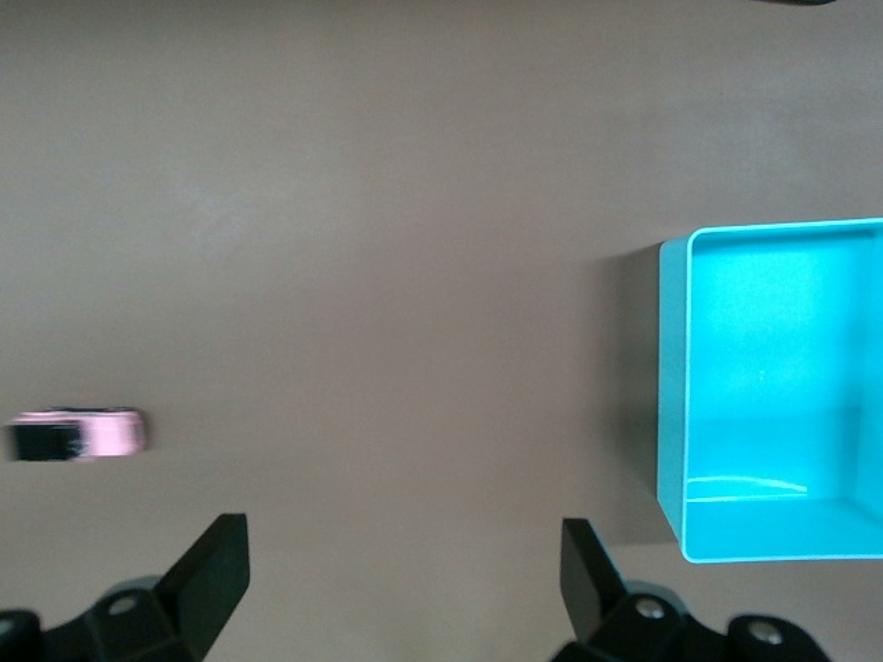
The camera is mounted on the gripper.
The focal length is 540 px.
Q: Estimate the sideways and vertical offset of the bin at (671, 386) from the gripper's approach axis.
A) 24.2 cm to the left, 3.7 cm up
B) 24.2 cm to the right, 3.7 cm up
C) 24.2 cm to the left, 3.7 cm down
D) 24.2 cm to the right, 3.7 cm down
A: D
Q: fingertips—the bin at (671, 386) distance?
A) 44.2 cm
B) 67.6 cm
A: A
